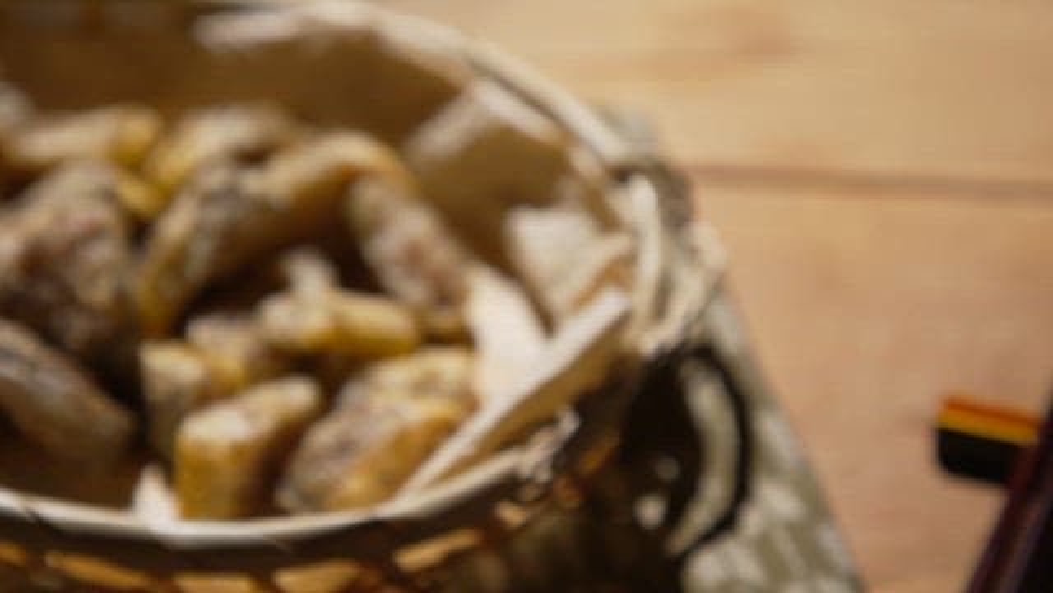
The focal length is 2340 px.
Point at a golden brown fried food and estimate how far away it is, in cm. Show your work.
Position in the image: (247, 219)
Opposite edges: (135, 289), (372, 140)
Size in the image = sqrt((372 - 135)^2 + (289 - 140)^2) = 280 px
Physical size: about 6.8 cm
Depth = focal length * physical size / size in the image = 2340 * 6.8 / 280 = 56.8 cm
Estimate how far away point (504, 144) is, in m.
0.607
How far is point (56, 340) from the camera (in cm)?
54.3
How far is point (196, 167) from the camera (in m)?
0.587
